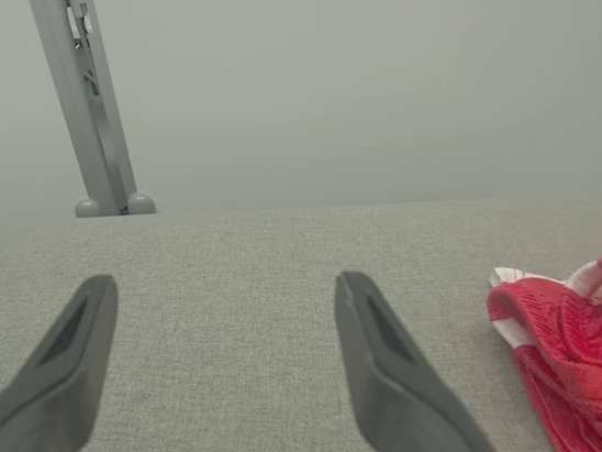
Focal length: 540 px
The estimated depth of the spot at x=589, y=7 from the camera is 62.1 centimeters.
The z-distance from the camera to the spot at x=413, y=384 is 8.4 centimeters.
From the viewpoint of this photo, the spot at x=52, y=97 is 66.3 centimeters away.
Out of the spot at x=14, y=39 and the spot at x=354, y=300, closest to the camera is the spot at x=354, y=300.
In this image, the depth of the spot at x=218, y=226 is roughly 43.7 centimeters.
Looking through the camera, the spot at x=227, y=48 is about 64.5 centimeters away.
